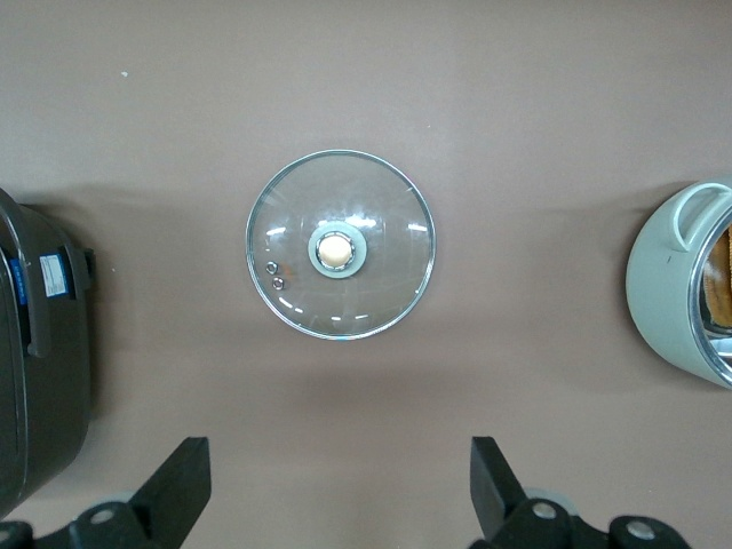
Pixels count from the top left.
### how far away is the surface at column 260, row 219 from the surface at column 285, row 367
Reply in plain English.
approx 19.6 centimeters

### Point to the lid.
column 340, row 246

### For this image, is the pot located at column 669, row 293 less than 20 centimeters away from the camera? Yes or no?
No.

